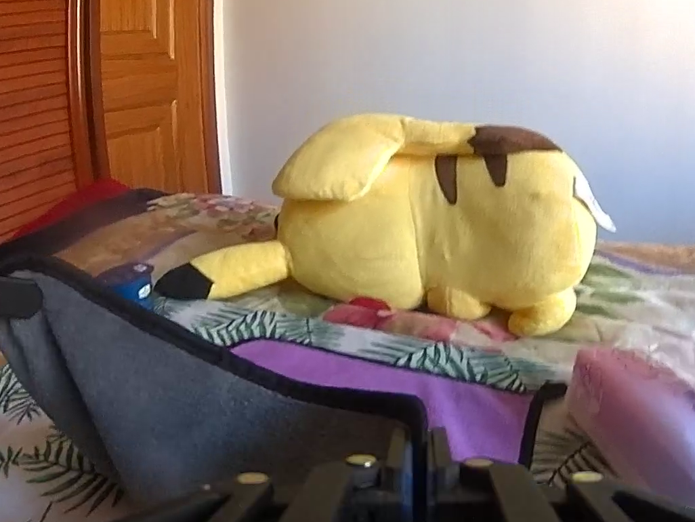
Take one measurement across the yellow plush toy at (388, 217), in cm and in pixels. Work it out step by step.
Actual span ~ 21.7 cm
Opposite edges: (380, 299), (400, 116)
Span in the image = sqrt((400 - 380)**2 + (299 - 116)**2) = 184 px
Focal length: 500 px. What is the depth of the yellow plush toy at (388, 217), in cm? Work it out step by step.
Distance from the camera = focal length * actual span / span in the image = 500 * 21.7 / 184 = 59.0 cm
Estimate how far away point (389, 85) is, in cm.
152.4
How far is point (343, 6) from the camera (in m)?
1.445
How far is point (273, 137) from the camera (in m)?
1.760
